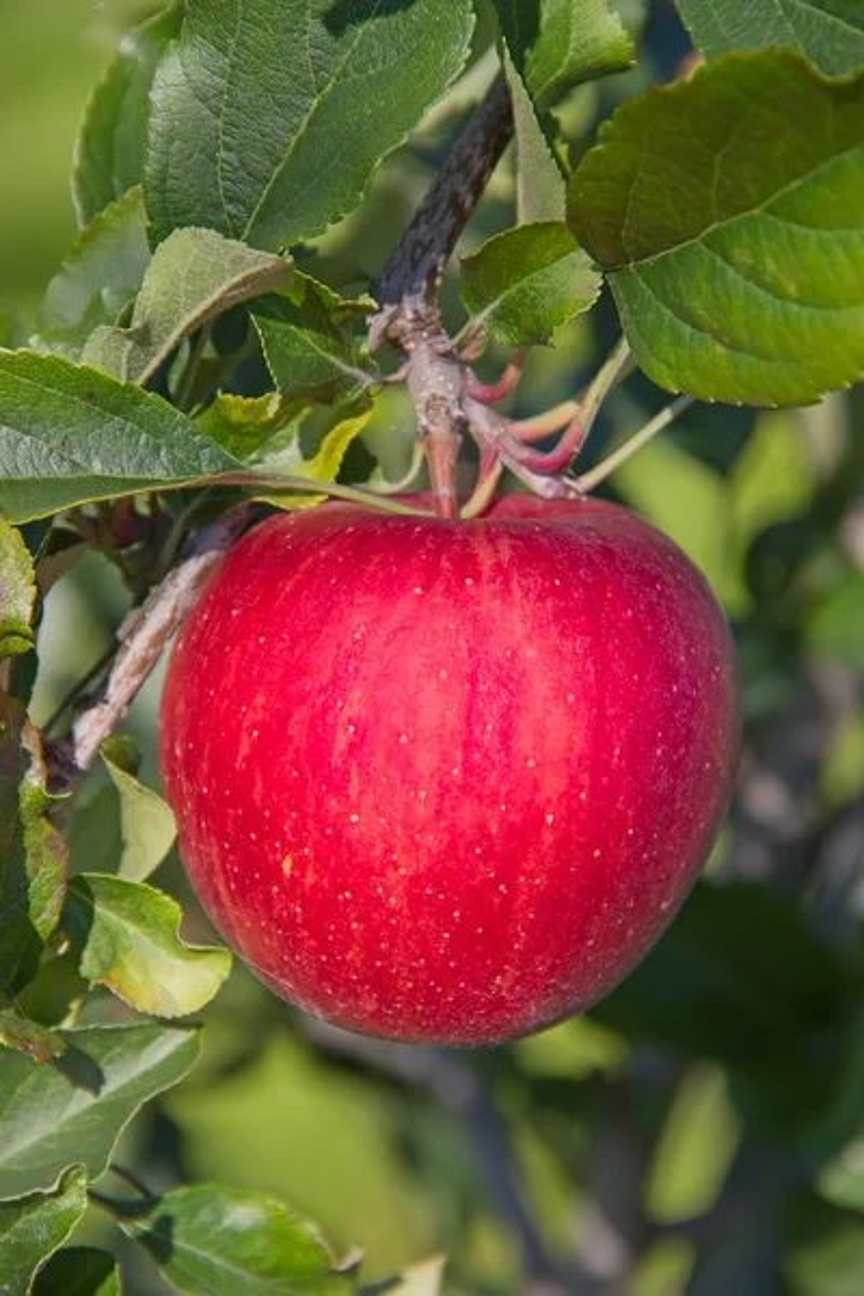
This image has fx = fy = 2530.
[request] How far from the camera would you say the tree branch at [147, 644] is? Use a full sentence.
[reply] In this image, the depth of the tree branch at [147, 644] is roughly 371 mm.
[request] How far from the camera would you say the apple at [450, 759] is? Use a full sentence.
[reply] In this image, the depth of the apple at [450, 759] is roughly 341 mm.
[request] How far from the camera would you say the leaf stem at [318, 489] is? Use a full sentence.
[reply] In this image, the depth of the leaf stem at [318, 489] is roughly 353 mm.
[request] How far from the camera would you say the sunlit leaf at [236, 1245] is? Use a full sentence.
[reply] In this image, the depth of the sunlit leaf at [236, 1245] is roughly 370 mm.
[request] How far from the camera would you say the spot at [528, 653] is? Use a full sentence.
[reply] In this image, the depth of the spot at [528, 653] is roughly 341 mm.
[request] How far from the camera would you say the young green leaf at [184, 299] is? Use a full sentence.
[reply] In this image, the depth of the young green leaf at [184, 299] is roughly 340 mm.
